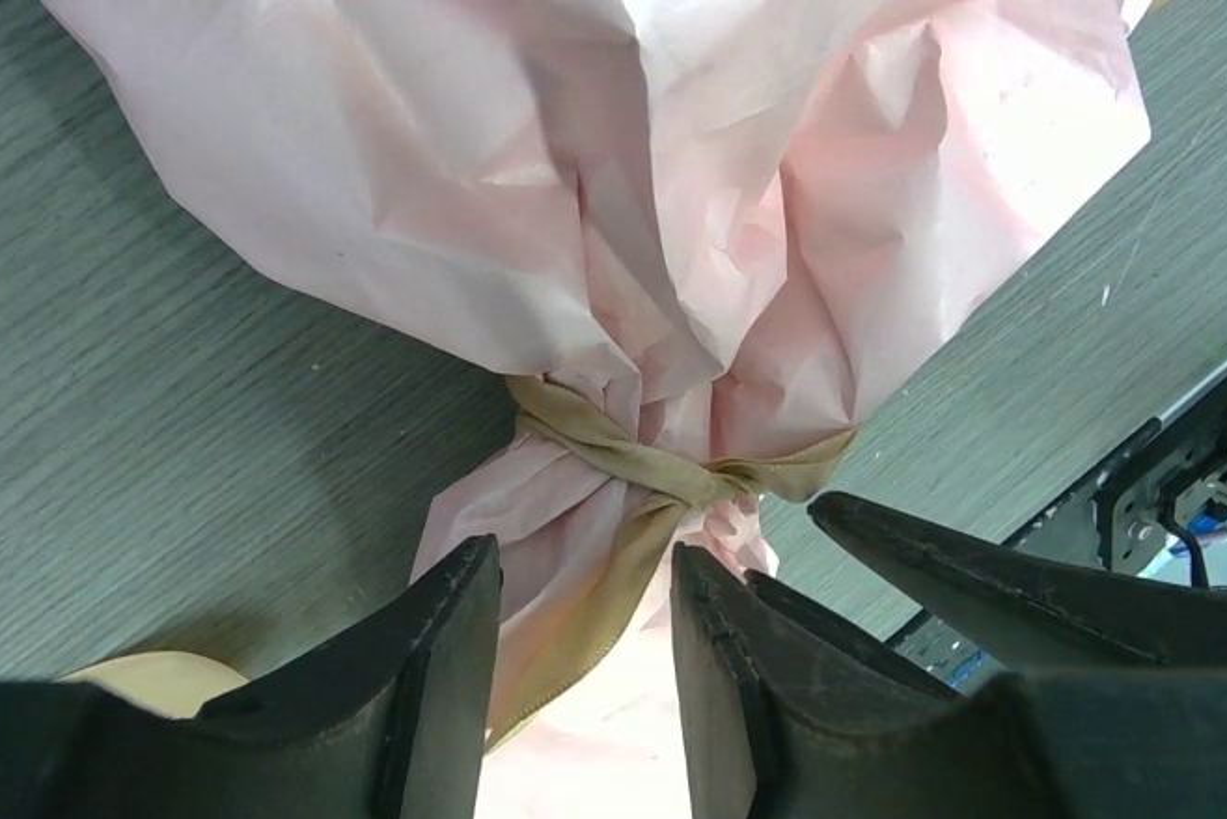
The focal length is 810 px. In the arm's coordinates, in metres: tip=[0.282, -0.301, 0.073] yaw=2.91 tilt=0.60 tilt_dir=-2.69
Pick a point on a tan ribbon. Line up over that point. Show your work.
Tan ribbon: at (690, 485)
Going straight down, the gripper lands at: (567, 536)
Offset right in the image ≈ 0.022 m
Offset up in the image ≈ 0.009 m
Image right, in the arm's axes = (cos(yaw), sin(yaw)) = (cos(2.91), sin(2.91)) = (-0.973, 0.230)
Image up, in the arm's axes = (-sin(yaw), cos(yaw)) = (-0.230, -0.973)
Move = offset right × image right + offset up × image up = 0.022 × (-0.973, 0.230) + 0.009 × (-0.230, -0.973) = (-0.023, -0.004) m
Goal = tip + move = (0.282, -0.301) + (-0.023, -0.004) = (0.259, -0.305) m
Length of the move = √((-0.023)² + (-0.004)²) = 0.023 m
Lined up to begin with (within 0.02 m)? 0.023 ≥ 0.02, so no
